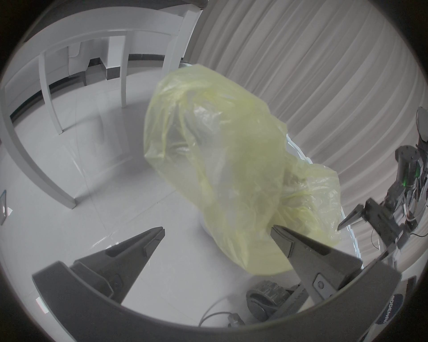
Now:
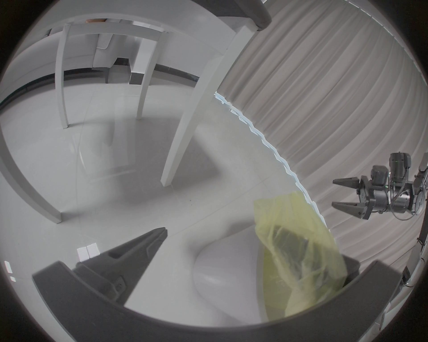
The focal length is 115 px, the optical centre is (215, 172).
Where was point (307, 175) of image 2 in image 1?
[297, 133]
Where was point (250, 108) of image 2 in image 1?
[232, 76]
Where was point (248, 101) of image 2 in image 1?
[228, 69]
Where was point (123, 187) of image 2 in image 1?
[123, 163]
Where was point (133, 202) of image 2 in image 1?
[134, 173]
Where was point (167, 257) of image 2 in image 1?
[170, 211]
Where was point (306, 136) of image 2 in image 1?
[291, 95]
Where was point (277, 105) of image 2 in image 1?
[258, 69]
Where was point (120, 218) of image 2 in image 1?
[125, 187]
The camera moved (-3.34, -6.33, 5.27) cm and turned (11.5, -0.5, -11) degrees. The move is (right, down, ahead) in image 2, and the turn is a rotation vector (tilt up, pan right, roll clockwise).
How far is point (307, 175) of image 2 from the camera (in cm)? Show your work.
Match in image 1: (297, 133)
Lens distortion: too large to triangulate
Depth by eye ≈ 101.8 cm
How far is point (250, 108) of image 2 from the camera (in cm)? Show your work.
Match in image 1: (232, 76)
Lens distortion: too large to triangulate
Depth by eye ≈ 127.9 cm
